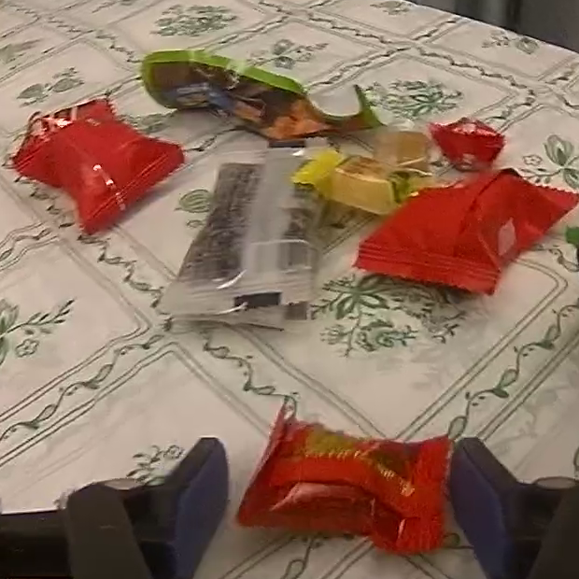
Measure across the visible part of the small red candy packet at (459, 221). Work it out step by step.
Physical span ≈ 3.5 cm
Edge pixels: (425, 189), (504, 265)
Span in pixels = sqrt((504 - 425)^2 + (265 - 189)^2) = 110 px
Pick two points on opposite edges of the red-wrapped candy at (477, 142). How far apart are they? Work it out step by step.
Physical span ≈ 2.5 cm
Edge pixels: (440, 148), (504, 139)
Span in pixels = sqrt((504 - 440)^2 + (148 - 139)^2) = 65 px
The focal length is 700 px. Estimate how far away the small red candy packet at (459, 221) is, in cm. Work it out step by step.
Depth = focal length * physical span / span in pixels = 700 * 3.5 / 110 = 22.3 cm
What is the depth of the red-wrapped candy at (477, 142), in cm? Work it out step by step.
Depth = focal length * physical span / span in pixels = 700 * 2.5 / 65 = 26.9 cm
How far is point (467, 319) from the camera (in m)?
0.208
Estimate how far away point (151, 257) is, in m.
0.243
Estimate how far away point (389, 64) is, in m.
0.349
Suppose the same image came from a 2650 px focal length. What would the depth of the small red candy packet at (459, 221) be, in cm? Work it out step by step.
Depth = focal length * physical span / span in pixels = 2650 * 3.5 / 110 = 84.3 cm
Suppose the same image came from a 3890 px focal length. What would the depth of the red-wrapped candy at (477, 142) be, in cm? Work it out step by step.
Depth = focal length * physical span / span in pixels = 3890 * 2.5 / 65 = 149.6 cm
